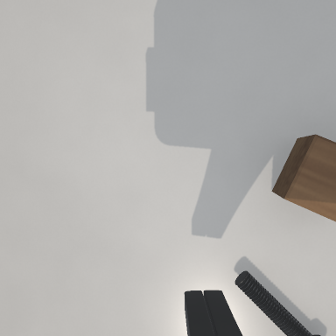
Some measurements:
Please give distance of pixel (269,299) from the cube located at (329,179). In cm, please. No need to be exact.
6 centimetres
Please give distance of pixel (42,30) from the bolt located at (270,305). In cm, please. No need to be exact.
16 centimetres
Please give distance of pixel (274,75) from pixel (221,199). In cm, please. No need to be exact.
6 centimetres
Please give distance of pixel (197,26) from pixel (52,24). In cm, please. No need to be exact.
7 centimetres
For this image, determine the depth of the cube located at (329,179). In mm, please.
103 millimetres
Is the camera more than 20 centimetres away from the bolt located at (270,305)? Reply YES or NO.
NO
